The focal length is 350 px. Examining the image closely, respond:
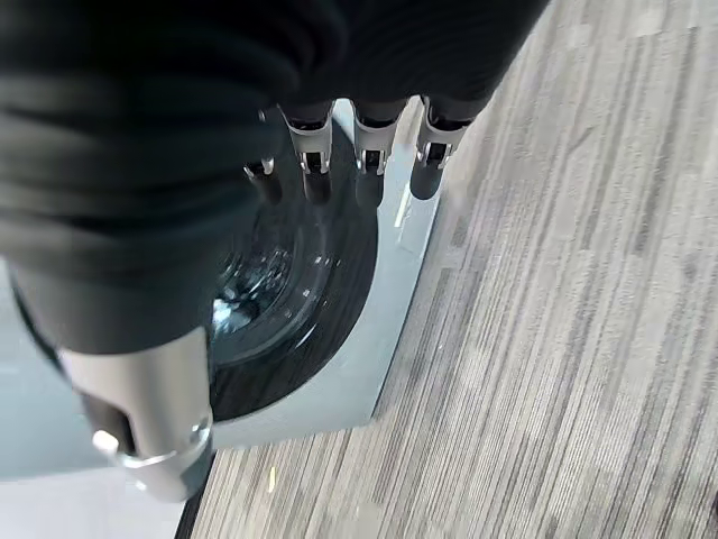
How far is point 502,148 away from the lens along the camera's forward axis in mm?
711

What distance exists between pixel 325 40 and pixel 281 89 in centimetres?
1.1

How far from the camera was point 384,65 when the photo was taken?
0.070m

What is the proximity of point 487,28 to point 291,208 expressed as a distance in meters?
0.417

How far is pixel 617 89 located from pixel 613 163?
0.440 ft

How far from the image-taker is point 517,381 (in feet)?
2.011

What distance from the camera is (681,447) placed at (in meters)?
0.464

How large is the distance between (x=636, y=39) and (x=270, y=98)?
82.3cm

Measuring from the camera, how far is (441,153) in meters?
0.145

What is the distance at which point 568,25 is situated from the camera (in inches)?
26.33

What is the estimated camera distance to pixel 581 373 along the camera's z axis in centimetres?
55.5

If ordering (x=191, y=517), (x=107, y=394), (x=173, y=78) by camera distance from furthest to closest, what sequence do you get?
(x=191, y=517), (x=107, y=394), (x=173, y=78)

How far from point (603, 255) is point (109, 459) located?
0.747 metres

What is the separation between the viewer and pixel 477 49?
0.068 m

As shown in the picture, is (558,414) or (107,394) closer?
(107,394)

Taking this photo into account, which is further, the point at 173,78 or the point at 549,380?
the point at 549,380

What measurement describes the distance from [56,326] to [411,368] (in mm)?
743

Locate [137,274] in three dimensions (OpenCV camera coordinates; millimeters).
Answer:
(-33, -2, 58)

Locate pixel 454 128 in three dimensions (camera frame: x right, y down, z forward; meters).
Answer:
(0.039, -0.054, 0.123)

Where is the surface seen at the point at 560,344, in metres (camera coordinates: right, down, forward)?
(0.358, 0.095, 0.580)

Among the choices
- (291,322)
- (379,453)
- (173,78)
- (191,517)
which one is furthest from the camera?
(191,517)

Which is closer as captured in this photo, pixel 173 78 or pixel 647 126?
pixel 173 78

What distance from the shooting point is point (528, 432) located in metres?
0.586
